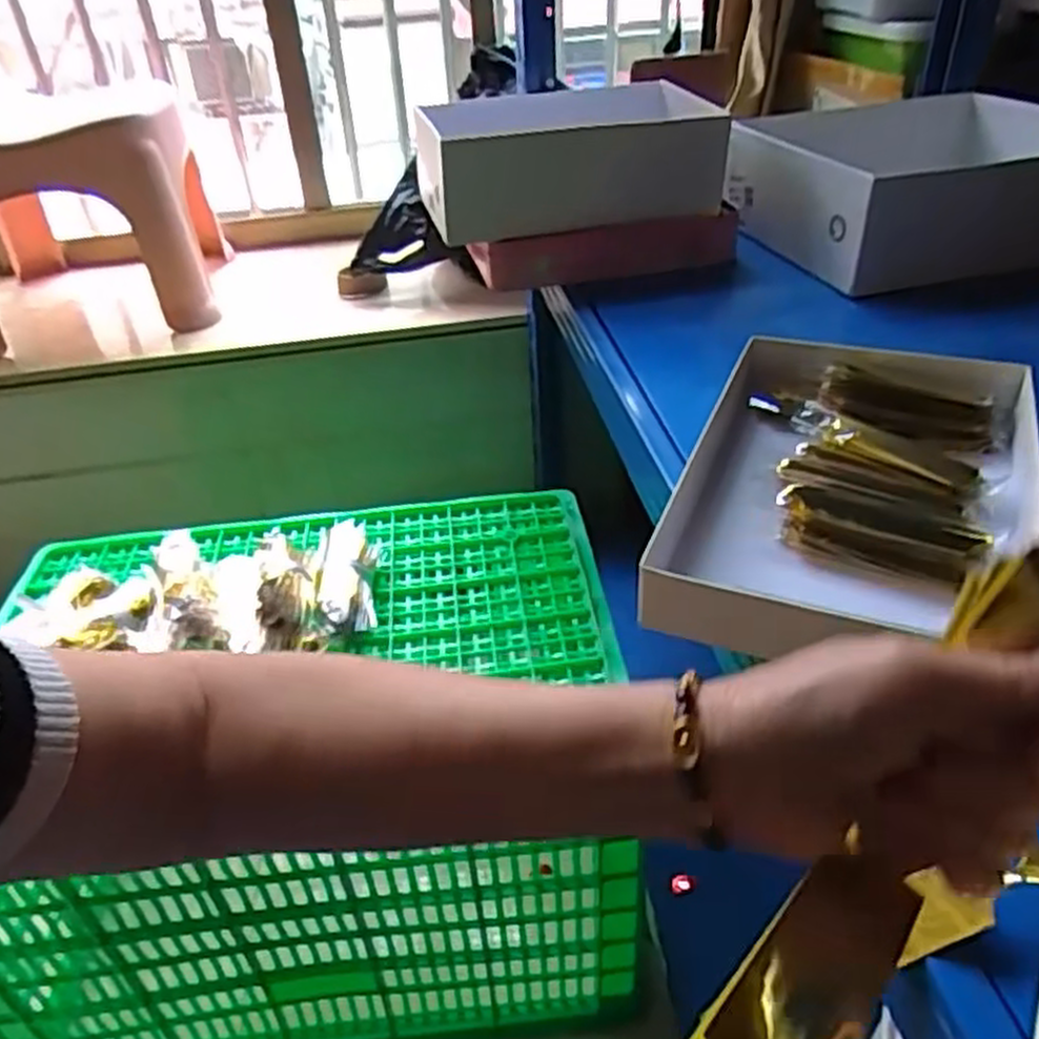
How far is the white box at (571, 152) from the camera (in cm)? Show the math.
Edges: (417, 180), (729, 138)
True size ≈ 36.1 cm
Size in pixels = √((729 - 417)² + (180 - 138)²) = 315 px
Focal length ≈ 820 px
Depth = focal length × true size / size in pixels = 820 × 36.1 / 315 = 94.0 cm
